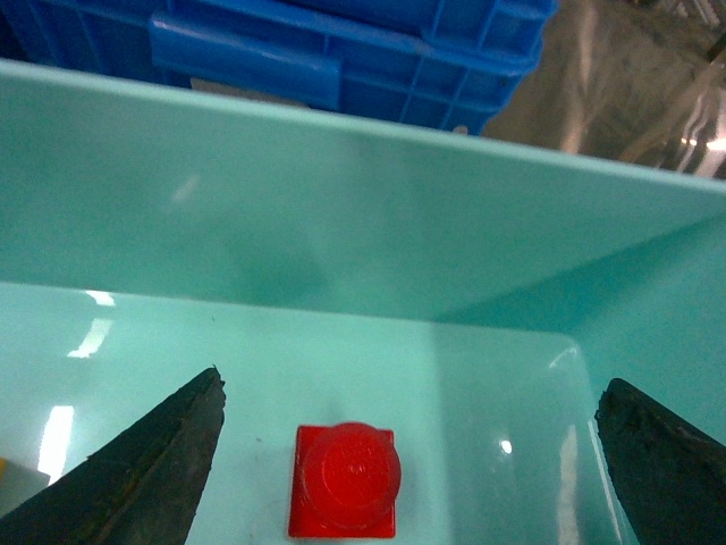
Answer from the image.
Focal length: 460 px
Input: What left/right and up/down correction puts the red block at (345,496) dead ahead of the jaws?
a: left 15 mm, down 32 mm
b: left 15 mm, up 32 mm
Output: a
